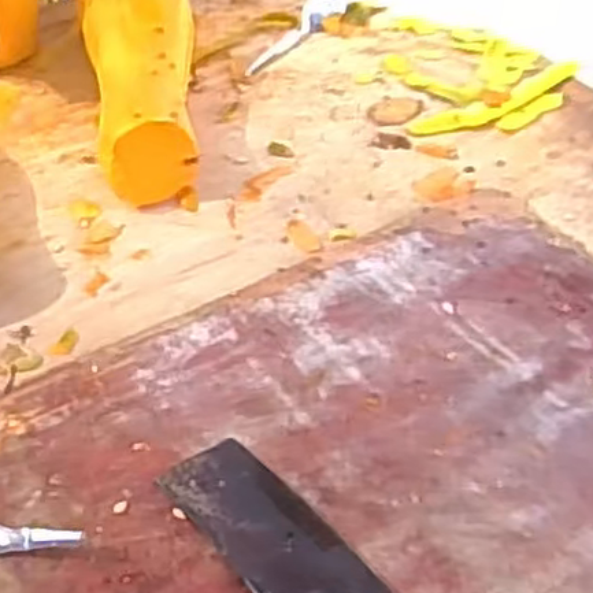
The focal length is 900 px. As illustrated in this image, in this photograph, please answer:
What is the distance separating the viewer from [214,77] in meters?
1.076

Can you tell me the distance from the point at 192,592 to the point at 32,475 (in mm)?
155

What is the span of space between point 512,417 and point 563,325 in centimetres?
11.9

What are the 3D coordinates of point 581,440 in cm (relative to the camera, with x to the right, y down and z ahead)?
(21.5, 11.3, 72.9)

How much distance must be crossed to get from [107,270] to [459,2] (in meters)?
0.713

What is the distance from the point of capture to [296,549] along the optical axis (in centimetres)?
62.1

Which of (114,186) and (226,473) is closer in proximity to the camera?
(226,473)

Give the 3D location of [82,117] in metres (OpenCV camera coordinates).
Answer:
(-0.242, -0.201, 1.027)

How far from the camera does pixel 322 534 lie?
2.082ft

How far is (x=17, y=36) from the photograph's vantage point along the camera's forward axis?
41.67 inches

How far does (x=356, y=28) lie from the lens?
1.170m

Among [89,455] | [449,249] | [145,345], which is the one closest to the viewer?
[89,455]

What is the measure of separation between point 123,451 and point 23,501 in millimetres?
86

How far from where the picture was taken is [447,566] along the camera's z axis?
0.632 metres

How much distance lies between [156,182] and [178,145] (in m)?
0.041

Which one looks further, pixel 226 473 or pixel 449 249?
pixel 449 249

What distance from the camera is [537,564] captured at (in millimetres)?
642

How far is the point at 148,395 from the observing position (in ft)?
2.343

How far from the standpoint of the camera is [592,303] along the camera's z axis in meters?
0.838

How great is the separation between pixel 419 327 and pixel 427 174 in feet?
0.763

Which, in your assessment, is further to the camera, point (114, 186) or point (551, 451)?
point (114, 186)

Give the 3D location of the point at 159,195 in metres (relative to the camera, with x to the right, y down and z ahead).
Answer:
(-0.137, -0.099, 0.902)

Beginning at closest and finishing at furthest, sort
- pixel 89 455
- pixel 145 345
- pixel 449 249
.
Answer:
pixel 89 455, pixel 145 345, pixel 449 249
